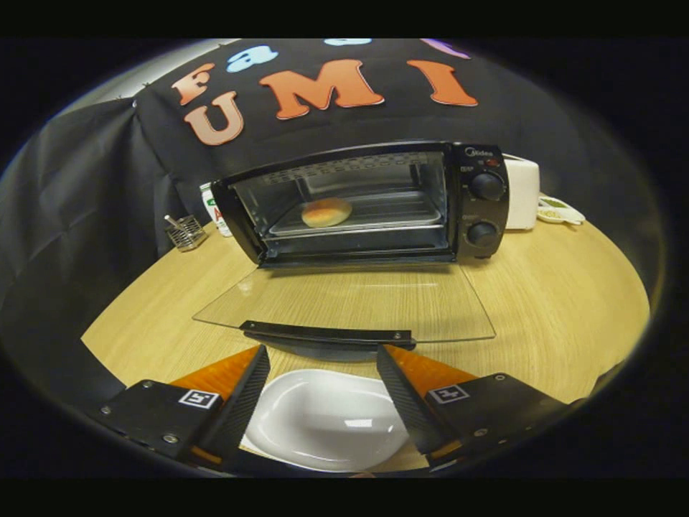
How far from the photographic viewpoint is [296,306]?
297mm

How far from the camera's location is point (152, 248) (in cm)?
103.0

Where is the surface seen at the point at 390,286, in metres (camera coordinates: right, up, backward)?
(0.059, -0.039, -0.290)

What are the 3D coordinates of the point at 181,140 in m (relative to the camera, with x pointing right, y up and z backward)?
(-0.804, 0.717, -0.839)

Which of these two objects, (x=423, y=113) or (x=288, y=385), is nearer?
(x=288, y=385)

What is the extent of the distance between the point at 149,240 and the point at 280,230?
1.215 m

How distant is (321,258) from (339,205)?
0.091 meters

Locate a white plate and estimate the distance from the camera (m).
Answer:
[325,420], 0.154 m

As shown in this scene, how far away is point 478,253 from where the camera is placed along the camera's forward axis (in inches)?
9.92

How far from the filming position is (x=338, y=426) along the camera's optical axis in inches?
5.79

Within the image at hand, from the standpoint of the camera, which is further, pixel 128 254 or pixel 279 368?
pixel 128 254

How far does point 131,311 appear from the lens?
15.10 inches

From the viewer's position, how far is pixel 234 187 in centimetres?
29.1

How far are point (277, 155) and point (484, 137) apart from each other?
82.4 centimetres

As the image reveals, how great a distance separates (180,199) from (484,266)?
1.537 metres

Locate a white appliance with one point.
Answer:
(522,192)

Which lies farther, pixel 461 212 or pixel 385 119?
pixel 385 119

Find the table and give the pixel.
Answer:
(558, 301)

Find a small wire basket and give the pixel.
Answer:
(185, 233)

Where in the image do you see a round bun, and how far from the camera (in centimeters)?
[326, 212], 32.0 centimeters

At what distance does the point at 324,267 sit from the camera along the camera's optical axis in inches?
13.98

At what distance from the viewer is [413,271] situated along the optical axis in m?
0.303

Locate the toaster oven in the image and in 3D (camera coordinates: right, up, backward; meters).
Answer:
(368, 205), at (0.038, 0.095, -0.356)
